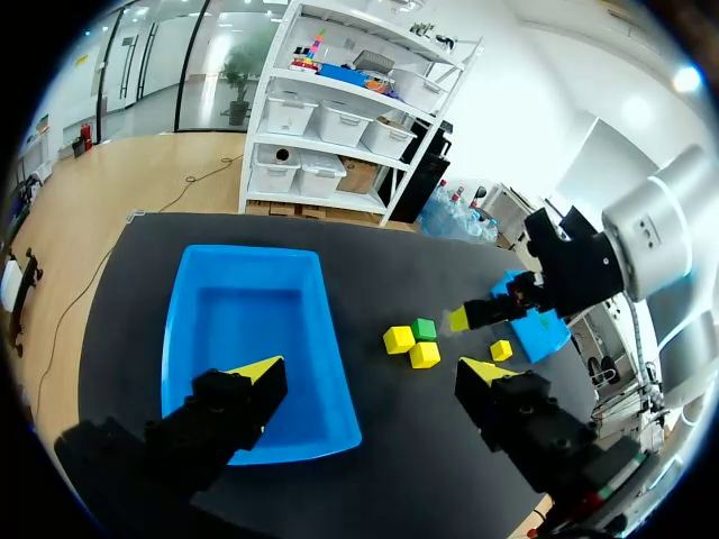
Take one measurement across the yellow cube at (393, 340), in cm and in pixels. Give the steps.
Physical size ≈ 4.1 cm
Opposite edges: (384, 343), (412, 336)
Size in pixels = √((412 - 384)² + (343 - 336)²) = 29 px
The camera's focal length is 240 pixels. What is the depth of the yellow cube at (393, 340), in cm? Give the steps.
Distance from the camera = focal length · physical size / size in pixels = 240 · 4.1 / 29 = 33.9 cm
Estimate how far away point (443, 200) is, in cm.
186.3
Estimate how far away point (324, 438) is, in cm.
21.2
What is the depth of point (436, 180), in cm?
177.9
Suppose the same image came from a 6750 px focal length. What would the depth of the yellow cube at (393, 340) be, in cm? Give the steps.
Distance from the camera = focal length · physical size / size in pixels = 6750 · 4.1 / 29 = 954.3 cm
